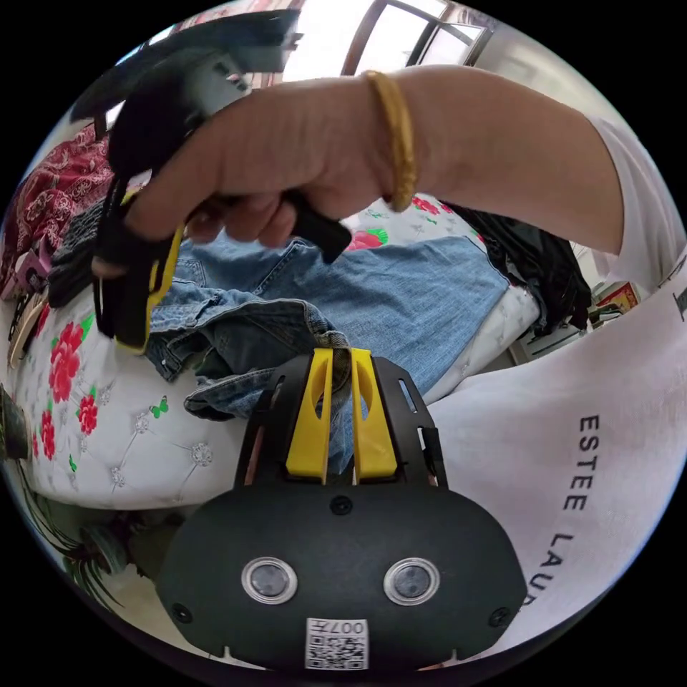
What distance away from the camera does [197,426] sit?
252 millimetres

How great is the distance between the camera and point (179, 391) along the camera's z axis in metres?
0.259
